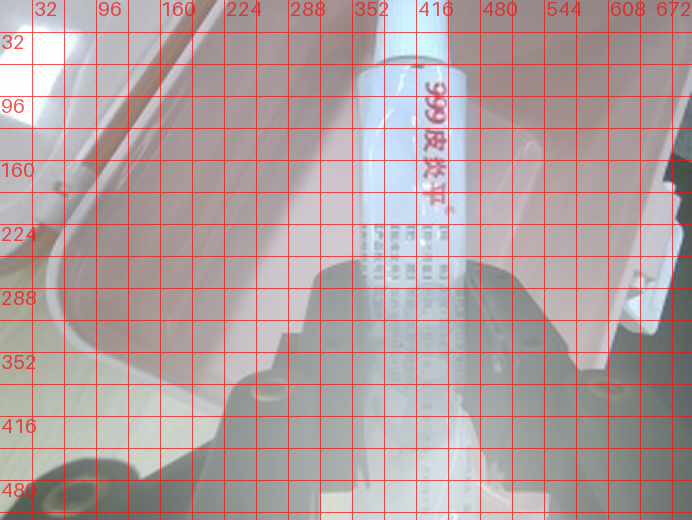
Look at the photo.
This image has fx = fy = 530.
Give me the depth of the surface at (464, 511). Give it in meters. 0.097 meters
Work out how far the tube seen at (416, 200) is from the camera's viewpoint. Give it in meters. 0.100 meters
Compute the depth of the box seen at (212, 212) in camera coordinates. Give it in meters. 0.271 meters
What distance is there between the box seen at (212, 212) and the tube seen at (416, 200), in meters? 0.189 meters
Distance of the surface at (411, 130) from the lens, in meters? 0.100 meters
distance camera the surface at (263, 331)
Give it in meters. 0.275 meters
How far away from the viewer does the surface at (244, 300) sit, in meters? 0.276 meters
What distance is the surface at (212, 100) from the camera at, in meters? 0.197 meters
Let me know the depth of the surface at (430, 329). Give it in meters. 0.099 meters
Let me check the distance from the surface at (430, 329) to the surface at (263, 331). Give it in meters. 0.187 meters
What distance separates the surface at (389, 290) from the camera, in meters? 0.100 meters
